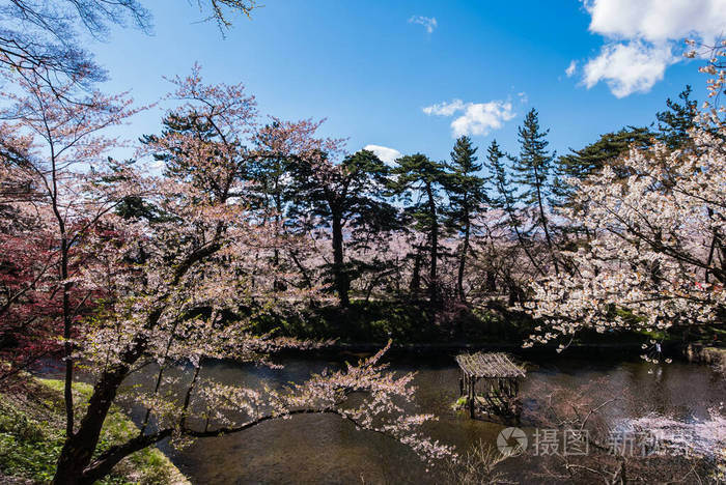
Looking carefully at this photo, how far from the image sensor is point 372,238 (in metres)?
20.7

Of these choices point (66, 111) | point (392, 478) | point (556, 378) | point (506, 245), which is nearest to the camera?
point (66, 111)

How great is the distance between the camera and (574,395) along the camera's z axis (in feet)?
32.2

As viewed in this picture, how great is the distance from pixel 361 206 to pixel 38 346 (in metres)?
15.6

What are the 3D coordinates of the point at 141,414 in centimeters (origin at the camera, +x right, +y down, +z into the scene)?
(-697, 540, 1034)

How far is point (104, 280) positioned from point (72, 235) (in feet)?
2.78

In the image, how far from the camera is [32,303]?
708cm

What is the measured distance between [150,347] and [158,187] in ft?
9.49

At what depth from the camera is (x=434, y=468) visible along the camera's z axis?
789 centimetres

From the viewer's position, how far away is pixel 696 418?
10.0 m

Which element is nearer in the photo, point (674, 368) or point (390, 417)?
point (390, 417)

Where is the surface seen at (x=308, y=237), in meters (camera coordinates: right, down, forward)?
(-3.24, -0.28, 19.55)

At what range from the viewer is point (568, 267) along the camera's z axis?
19125mm

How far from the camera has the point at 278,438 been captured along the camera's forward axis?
902cm

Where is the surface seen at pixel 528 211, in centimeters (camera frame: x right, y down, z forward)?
(1007, -186, 2002)

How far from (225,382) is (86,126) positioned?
1055 centimetres

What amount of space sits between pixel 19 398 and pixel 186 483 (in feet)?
13.9

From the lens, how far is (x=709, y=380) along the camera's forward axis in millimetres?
13125

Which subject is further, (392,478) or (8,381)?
(392,478)

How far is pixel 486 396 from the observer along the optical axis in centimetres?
1108

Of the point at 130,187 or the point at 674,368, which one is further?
the point at 674,368

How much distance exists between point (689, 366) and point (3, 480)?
22.6m

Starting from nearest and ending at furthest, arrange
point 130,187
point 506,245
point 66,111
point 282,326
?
point 66,111 → point 130,187 → point 282,326 → point 506,245
